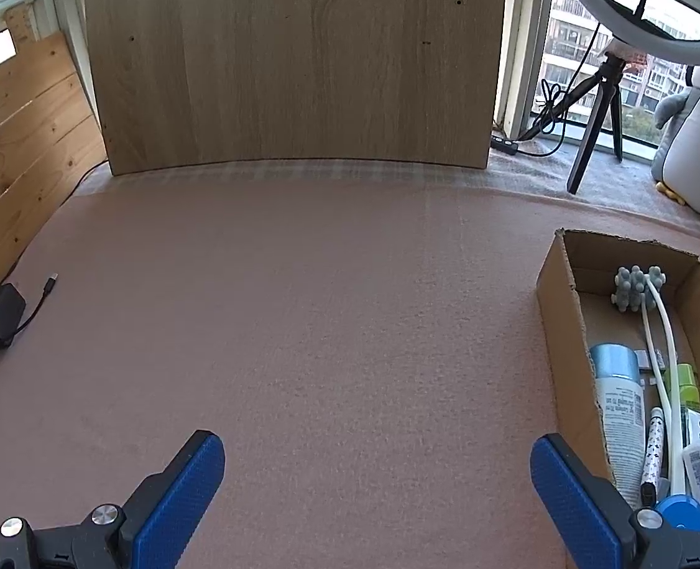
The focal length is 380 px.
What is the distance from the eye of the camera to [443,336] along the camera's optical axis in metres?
0.273

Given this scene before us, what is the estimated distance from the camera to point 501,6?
310 mm

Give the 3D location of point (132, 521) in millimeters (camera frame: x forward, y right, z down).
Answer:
(60, -48, 48)

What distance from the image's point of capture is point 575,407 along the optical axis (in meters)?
0.192

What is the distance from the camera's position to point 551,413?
224 mm

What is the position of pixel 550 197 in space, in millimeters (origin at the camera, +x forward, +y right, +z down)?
(386, 225, -104)

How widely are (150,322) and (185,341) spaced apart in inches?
1.86

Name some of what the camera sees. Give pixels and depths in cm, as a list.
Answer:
- blue lid (681, 510): 12.8 cm
- long cardboard box (556, 293): 24.5 cm
- green bottle (687, 383): 19.3 cm
- patterned pen (653, 452): 16.1 cm
- silver cap (615, 360): 20.8 cm

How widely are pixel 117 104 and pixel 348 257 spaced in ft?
1.388

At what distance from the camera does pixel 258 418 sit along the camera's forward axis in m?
0.237

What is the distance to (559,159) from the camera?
1.494 feet

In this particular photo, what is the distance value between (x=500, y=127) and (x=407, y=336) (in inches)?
15.61

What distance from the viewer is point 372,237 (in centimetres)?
35.1

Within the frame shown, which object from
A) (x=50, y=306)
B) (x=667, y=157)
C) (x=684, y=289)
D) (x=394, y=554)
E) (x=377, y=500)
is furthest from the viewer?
(x=667, y=157)

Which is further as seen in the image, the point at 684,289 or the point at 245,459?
the point at 684,289

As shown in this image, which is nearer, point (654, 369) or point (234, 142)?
point (654, 369)

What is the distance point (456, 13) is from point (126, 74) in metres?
0.423

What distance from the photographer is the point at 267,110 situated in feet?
1.405
